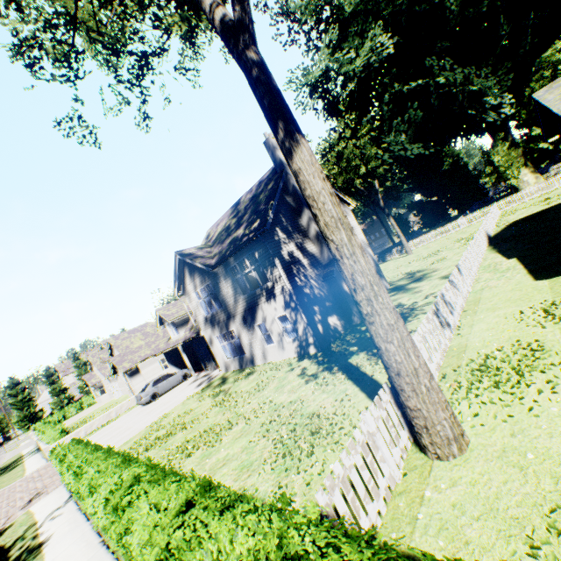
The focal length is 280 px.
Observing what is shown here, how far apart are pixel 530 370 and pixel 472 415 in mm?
1714

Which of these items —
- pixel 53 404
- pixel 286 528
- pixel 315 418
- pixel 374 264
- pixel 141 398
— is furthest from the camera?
pixel 53 404

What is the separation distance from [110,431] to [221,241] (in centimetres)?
1616

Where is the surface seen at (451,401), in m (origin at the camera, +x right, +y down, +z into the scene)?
(3.72, 2.63, 6.09)

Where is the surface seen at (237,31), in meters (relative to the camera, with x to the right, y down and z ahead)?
(-0.85, -4.87, 5.48)

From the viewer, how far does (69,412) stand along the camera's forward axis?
1885 inches

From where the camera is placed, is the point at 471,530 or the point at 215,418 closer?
the point at 471,530

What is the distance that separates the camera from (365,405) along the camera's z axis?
766cm

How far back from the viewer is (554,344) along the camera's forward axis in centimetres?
631

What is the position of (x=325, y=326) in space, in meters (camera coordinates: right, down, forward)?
(2.43, 2.48, 15.11)

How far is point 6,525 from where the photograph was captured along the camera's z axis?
39.9 feet

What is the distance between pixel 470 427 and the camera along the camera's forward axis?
5.23 m

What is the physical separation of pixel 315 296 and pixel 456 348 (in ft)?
26.1

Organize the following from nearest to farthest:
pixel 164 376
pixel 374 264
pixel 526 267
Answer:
pixel 526 267
pixel 374 264
pixel 164 376

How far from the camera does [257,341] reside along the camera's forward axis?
57.5ft

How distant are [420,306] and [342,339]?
412 cm

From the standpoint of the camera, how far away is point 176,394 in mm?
21812

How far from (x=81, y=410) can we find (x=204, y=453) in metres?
54.5

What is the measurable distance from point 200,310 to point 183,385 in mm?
8247

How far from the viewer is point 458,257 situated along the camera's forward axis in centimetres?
2002

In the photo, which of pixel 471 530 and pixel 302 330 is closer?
pixel 471 530

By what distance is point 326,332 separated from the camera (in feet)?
49.2
